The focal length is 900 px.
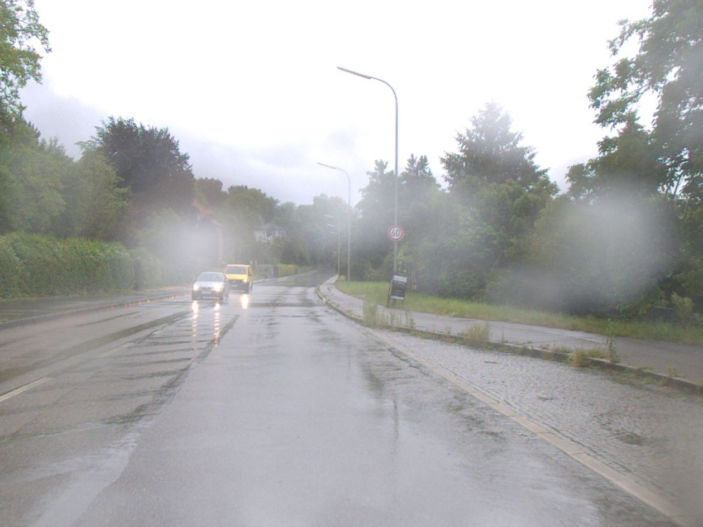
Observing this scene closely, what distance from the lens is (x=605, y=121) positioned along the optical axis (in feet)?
77.9

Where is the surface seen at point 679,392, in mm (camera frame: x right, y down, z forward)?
(4380, 1652, 12387)

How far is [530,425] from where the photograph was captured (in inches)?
355

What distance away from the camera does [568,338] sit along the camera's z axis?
19.4m

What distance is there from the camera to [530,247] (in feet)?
106

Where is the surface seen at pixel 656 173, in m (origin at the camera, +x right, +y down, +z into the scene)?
(7.03, -1.97, 21.40)

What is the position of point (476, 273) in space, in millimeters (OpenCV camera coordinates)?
(5155, 403, 37864)

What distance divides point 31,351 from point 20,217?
86.3 ft

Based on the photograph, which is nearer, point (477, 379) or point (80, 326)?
point (477, 379)

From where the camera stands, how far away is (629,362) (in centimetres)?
1524

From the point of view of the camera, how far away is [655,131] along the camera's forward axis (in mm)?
21545

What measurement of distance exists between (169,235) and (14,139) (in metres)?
20.4

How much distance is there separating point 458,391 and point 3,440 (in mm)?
5924

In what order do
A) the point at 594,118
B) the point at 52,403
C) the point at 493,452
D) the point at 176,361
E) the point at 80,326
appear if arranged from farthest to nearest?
the point at 594,118, the point at 80,326, the point at 176,361, the point at 52,403, the point at 493,452

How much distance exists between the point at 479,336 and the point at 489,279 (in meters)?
15.4

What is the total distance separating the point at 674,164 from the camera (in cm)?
2228

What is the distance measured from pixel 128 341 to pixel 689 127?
13.9 meters

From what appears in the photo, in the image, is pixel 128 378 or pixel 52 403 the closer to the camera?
pixel 52 403

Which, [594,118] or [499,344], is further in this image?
[594,118]

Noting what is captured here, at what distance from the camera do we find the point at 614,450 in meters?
7.94

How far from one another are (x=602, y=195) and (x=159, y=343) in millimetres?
11021

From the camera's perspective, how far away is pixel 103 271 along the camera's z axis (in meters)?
45.1

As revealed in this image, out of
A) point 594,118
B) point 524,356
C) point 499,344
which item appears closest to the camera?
point 524,356
